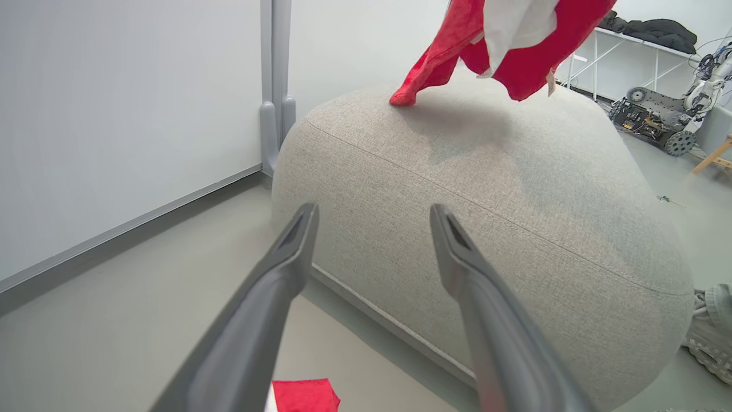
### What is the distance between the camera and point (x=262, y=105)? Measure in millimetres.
Depth: 624 mm.

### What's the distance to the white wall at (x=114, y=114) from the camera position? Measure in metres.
Depth: 0.395 m.

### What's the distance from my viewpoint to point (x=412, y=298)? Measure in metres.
Depth: 0.356 m.

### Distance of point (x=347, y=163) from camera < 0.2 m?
no

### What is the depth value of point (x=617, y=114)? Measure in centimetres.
221.4 cm.

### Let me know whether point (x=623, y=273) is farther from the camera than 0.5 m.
no

